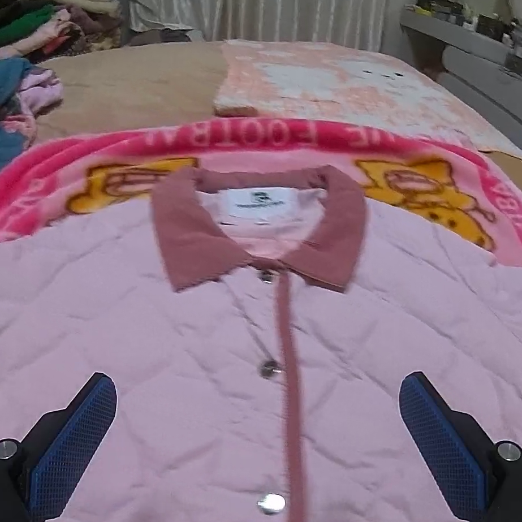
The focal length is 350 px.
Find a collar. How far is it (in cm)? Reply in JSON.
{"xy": [198, 252], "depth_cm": 32.1}
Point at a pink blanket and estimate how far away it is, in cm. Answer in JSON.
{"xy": [446, 183], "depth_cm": 48.0}
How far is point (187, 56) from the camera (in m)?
1.024
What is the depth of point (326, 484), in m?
0.193
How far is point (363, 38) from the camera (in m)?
2.064
